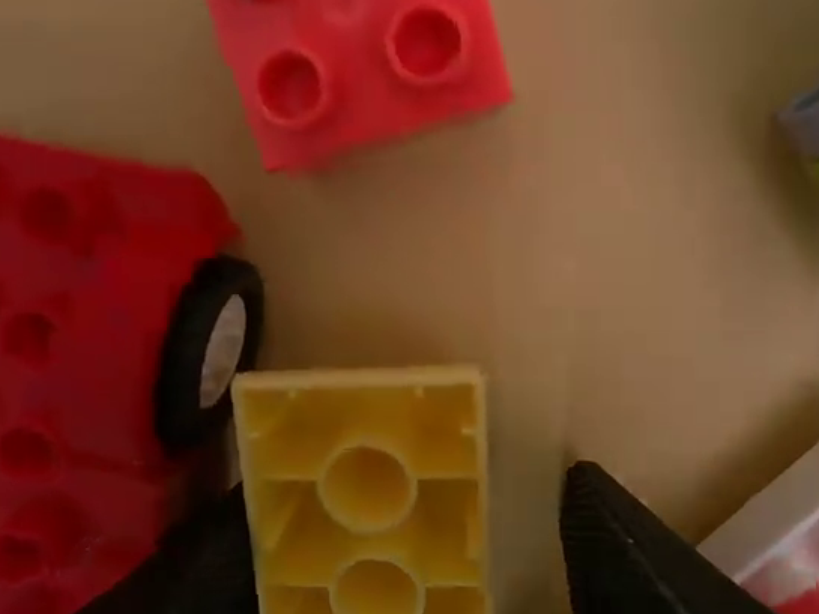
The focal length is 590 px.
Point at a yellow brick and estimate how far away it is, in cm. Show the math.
Position in the image: (365, 538)
Opposite edges: (248, 510), (486, 504)
Size in pixels = √((486 − 248)² + (510 − 504)²) = 238 px
Actual size ≈ 2.9 cm
Distance = focal length × actual size ÷ size in pixels = 590 × 2.9 ÷ 238 = 7.2 cm
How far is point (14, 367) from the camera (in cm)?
7.7
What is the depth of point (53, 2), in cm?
9.2
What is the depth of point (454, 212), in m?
0.09
